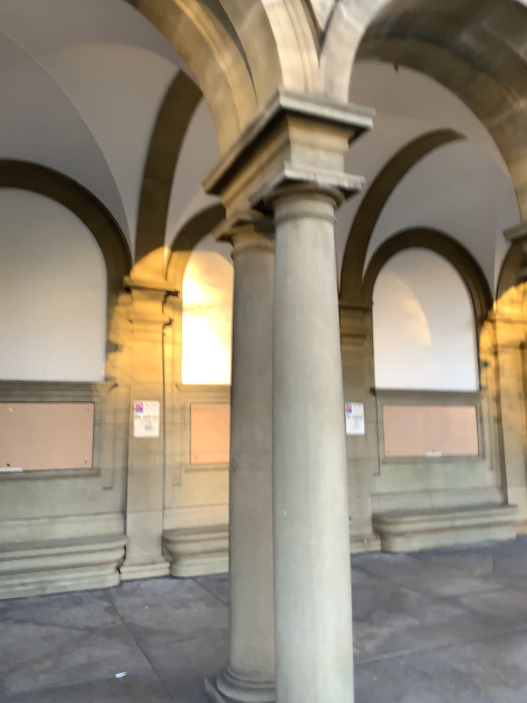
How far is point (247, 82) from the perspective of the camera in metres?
3.78

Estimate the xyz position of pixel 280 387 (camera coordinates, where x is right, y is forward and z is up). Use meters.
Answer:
(0.10, 3.16, -0.24)

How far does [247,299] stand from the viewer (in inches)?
150

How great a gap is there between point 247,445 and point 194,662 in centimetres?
176

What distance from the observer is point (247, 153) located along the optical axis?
369 cm

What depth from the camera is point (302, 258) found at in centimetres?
321

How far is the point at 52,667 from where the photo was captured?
4082 mm

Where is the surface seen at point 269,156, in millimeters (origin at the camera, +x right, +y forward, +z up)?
(39, 3398, 1097)

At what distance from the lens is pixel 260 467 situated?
11.8 feet

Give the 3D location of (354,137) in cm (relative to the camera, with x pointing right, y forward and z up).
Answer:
(53, 338, 120)

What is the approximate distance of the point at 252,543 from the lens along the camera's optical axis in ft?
11.7

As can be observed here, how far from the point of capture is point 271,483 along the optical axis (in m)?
3.34

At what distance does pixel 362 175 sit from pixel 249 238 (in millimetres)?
850

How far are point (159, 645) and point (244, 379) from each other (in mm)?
2275

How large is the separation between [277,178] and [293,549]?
201cm

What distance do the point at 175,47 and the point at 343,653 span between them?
4.07 metres

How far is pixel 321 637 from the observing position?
2.91m

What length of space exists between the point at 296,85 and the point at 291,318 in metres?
1.37
